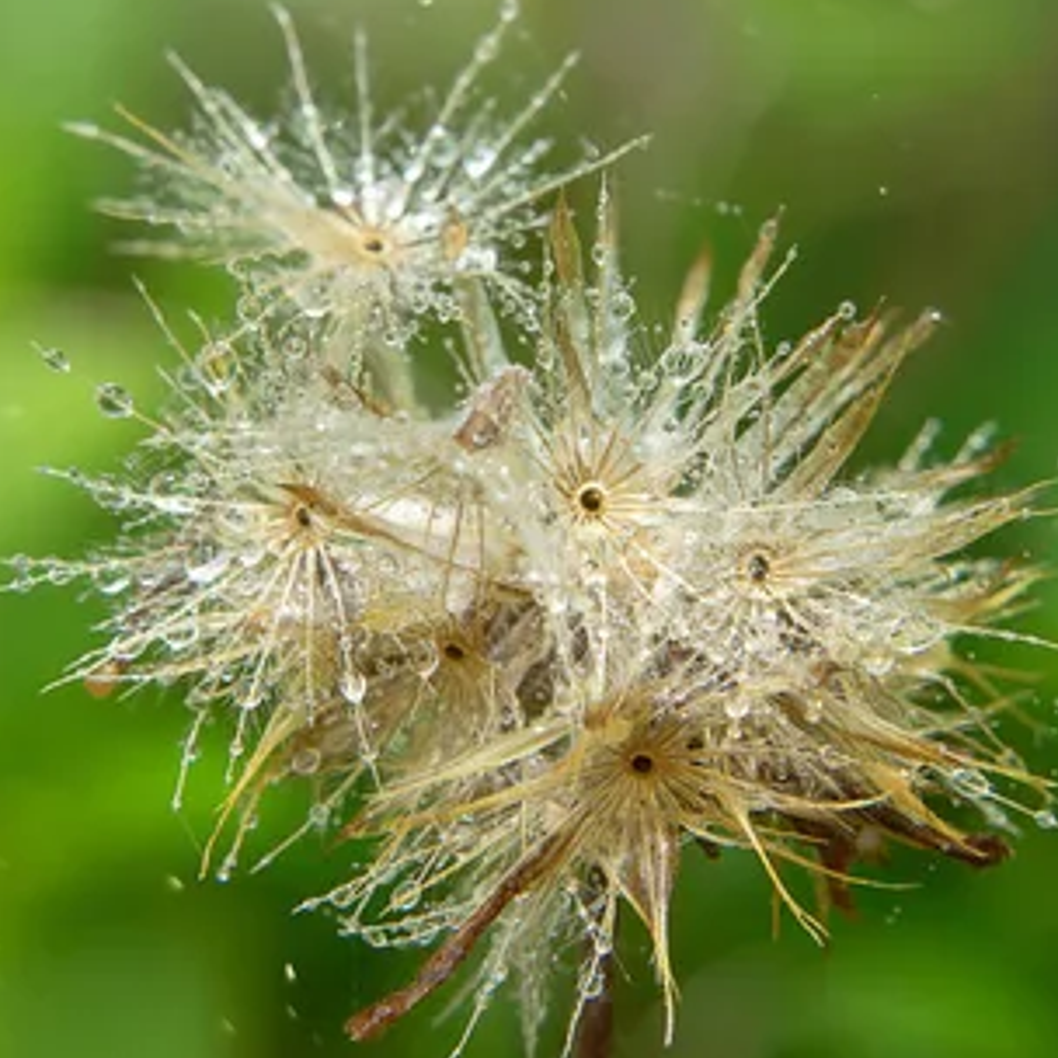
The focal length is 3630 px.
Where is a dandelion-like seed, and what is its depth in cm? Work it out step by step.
Pixel: (541, 562)
Endpoints: (113, 207), (979, 864)
Size in the image = √((979 - 113)² + (864 - 207)²) = 1087 px
Physical size ≈ 2.3 cm
Distance from the camera = focal length · physical size / size in the image = 3630 · 2.3 / 1087 = 7.7 cm
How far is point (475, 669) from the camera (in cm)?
7.6
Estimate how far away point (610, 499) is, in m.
0.076
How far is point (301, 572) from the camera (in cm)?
7.6
